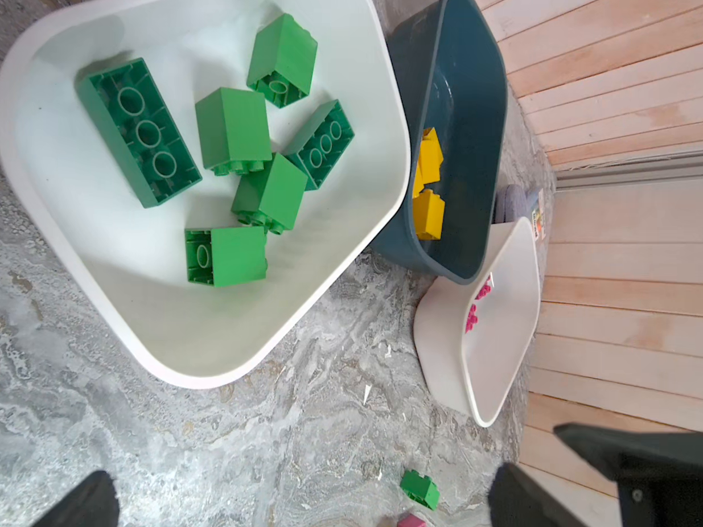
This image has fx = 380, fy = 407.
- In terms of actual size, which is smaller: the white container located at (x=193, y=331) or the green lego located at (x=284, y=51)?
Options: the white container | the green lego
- the green lego
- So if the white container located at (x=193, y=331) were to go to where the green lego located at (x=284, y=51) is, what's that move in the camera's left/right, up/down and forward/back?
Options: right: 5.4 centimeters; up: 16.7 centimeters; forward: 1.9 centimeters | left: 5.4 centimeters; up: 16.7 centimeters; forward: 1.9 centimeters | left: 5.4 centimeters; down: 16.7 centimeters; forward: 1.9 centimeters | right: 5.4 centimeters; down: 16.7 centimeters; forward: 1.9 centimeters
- right: 5.4 centimeters; up: 16.7 centimeters; forward: 1.9 centimeters
